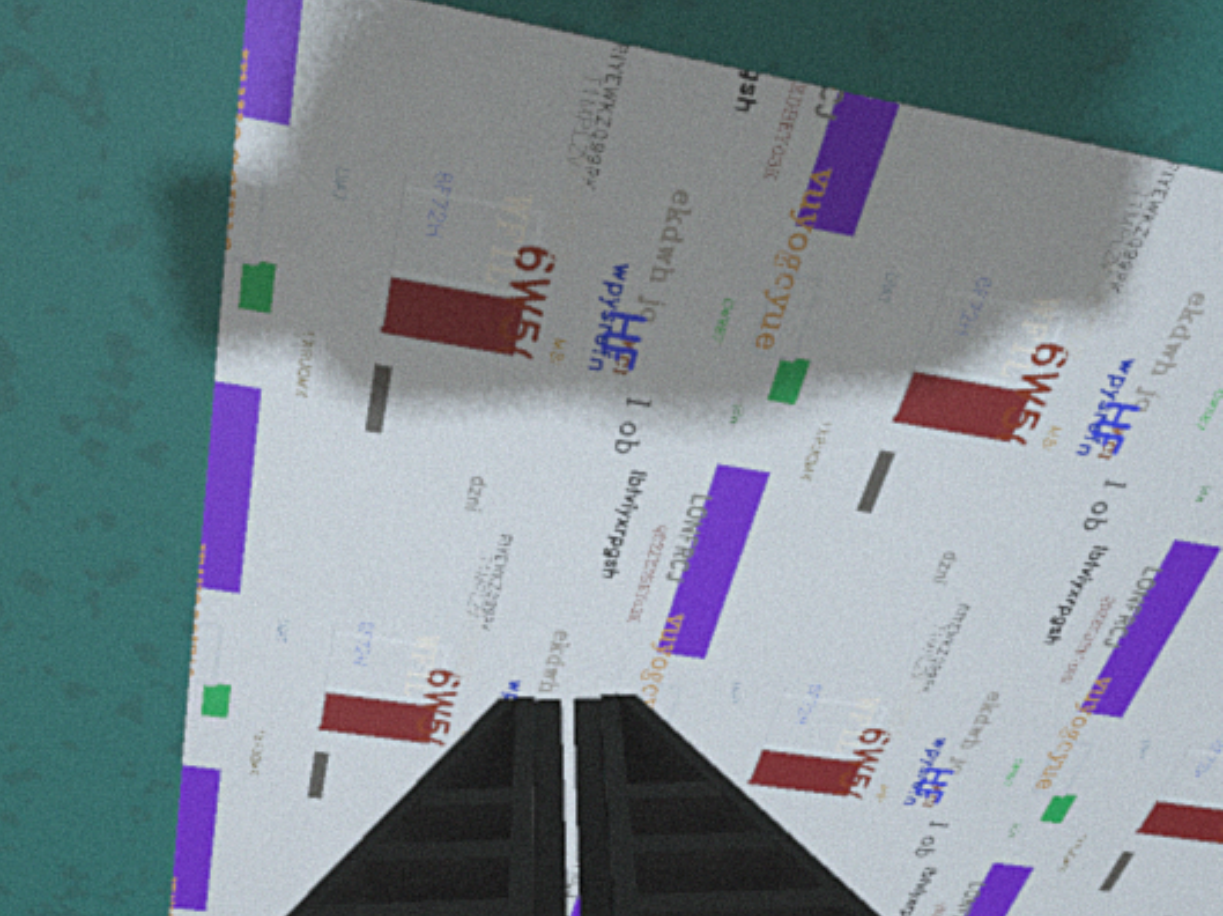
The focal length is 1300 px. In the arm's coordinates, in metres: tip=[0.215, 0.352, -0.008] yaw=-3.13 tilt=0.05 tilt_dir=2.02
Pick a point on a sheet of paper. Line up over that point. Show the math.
Sheet of paper: at (722, 496)
Spot straight below the gripper: (545, 361)
Offset right in the picture: about 0.027 m
Offset up in the picture: about -0.024 m
Picture right, in the arm's axes = (cos(yaw), sin(yaw)) = (cos(-3.13), sin(-3.13)) = (-1.000, -0.012)
Picture up, in the arm's axes = (-sin(yaw), cos(yaw)) = (0.012, -1.000)
Move = offset right * picture right + offset up * picture up = 0.027 * (-1.000, -0.012) + (-0.024) * (0.012, -1.000) = (-0.027, 0.024) m
New position = tip + move = (0.215, 0.352) + (-0.027, 0.024) = (0.188, 0.376) m
Length of the move = sqrt((-0.027)^2 + 0.024^2) = 0.036 m
Already lined up (within 0.02 m)? 0.036 >= 0.02, so no
